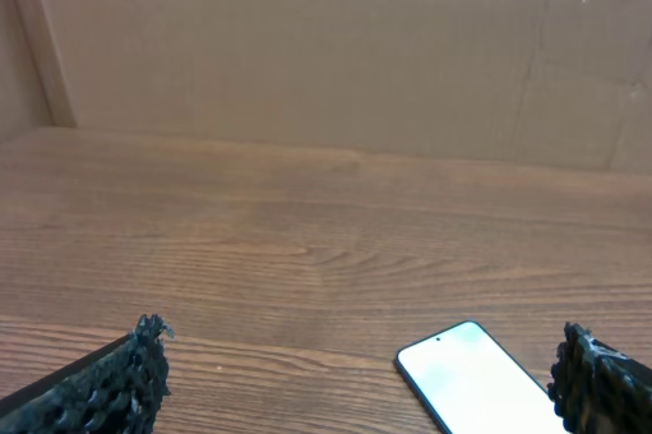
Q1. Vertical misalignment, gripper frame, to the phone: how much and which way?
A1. down by 15.5 cm

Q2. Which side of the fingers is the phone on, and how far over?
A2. right by 7.4 cm

